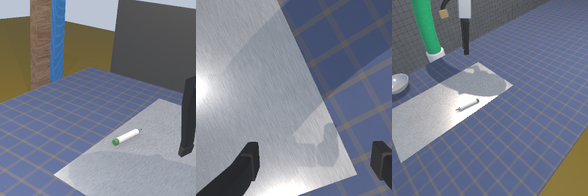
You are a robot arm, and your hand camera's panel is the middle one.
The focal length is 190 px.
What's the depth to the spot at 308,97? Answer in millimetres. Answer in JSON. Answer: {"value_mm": 213}
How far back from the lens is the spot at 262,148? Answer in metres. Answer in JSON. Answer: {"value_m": 0.226}
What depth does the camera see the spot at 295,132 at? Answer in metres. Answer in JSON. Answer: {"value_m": 0.217}
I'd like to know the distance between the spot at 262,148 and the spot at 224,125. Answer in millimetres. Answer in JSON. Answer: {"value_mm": 57}
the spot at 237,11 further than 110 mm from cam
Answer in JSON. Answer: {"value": true}
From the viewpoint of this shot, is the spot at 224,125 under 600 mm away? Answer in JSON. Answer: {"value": true}
